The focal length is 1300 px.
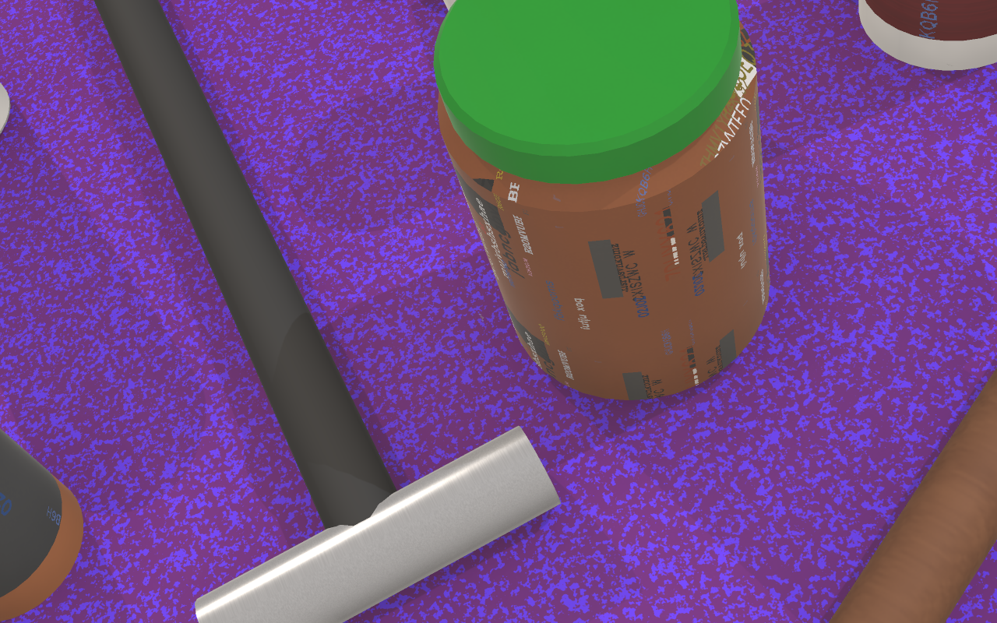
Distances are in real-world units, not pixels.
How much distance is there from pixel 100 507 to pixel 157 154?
15.5 cm

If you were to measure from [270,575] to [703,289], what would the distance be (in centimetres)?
15.1

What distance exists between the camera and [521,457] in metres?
0.384

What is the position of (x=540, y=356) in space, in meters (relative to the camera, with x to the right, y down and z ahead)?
(0.014, 0.014, 0.413)

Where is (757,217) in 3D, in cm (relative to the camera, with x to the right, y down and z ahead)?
(7.5, -2.7, 37.5)

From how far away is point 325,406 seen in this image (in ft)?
1.348

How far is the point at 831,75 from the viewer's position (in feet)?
1.548

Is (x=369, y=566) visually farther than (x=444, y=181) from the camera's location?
No

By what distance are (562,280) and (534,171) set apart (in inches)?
1.74

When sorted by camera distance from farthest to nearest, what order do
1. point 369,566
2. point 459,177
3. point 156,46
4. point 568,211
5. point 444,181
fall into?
point 156,46, point 444,181, point 369,566, point 459,177, point 568,211

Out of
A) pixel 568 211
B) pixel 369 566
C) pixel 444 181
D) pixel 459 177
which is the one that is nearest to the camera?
pixel 568 211

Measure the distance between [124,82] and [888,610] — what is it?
1.240ft

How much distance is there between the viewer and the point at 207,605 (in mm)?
381

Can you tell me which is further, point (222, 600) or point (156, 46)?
point (156, 46)

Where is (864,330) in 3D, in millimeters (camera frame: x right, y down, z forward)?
(117, 6, 413)

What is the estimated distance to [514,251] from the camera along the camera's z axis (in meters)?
0.359

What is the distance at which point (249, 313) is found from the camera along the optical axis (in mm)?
438

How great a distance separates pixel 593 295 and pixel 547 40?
0.236ft

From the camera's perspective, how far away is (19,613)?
421 mm

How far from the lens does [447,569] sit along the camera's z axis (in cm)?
39.9

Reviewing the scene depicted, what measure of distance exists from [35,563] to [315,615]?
0.099 metres

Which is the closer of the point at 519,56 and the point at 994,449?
the point at 519,56

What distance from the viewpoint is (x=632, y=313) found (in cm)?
36.8
